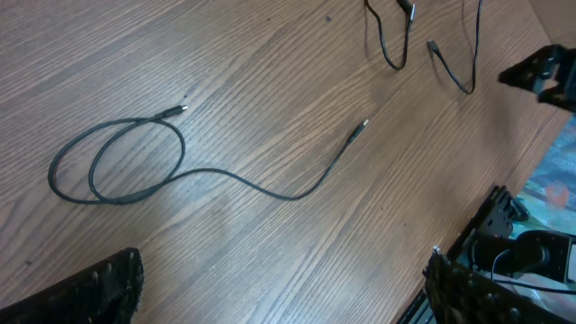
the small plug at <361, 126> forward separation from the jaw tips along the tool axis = 39 cm
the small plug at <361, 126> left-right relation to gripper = Right
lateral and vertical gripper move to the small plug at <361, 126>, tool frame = Right 12 cm, down 9 cm
